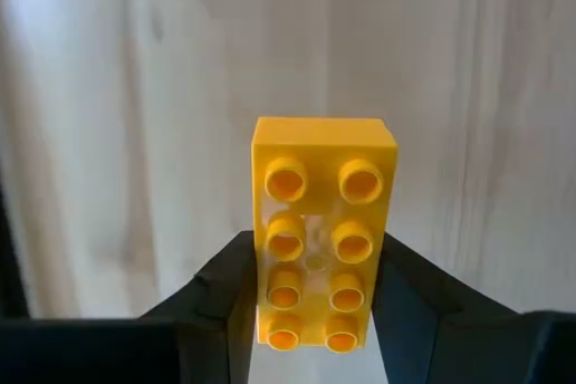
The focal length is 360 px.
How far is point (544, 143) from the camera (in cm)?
13.6
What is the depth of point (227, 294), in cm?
6.7
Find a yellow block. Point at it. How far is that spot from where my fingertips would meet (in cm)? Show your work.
Where the fingertips would meet: pixel (313, 251), depth ≈ 11.0 cm
Yellow block: pixel (323, 157), depth ≈ 7.8 cm
Ahead = object depth − fingertip depth = 7.8 − 11.0 = -3.2 cm
Right of the fingertips ≈ -0.1 cm
Down from the fingertips ≈ -2.5 cm
Straight-line distance = √(ahead² + right² + down²) = √((-3.2)² + (-0.1)² + (-2.5)²) = 4.1 cm
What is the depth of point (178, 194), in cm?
18.1
